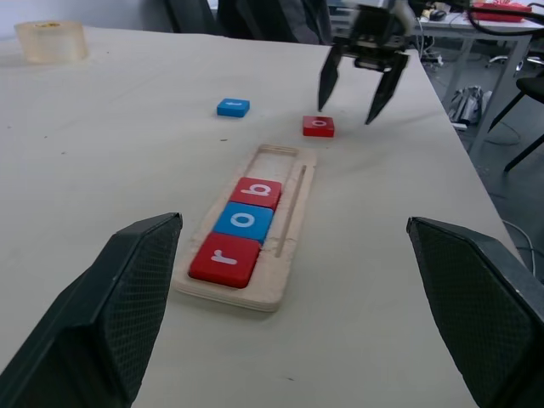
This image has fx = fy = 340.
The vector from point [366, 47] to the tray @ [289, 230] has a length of 8.9 inches.
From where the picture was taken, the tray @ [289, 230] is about 7.8 inches away.
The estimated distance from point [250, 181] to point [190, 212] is 1.8 inches.
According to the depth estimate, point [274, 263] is 6.9 inches from the camera.
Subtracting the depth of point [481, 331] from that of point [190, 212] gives 6.0 inches.
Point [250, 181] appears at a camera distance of 9.3 inches.
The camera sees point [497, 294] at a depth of 2.5 inches.
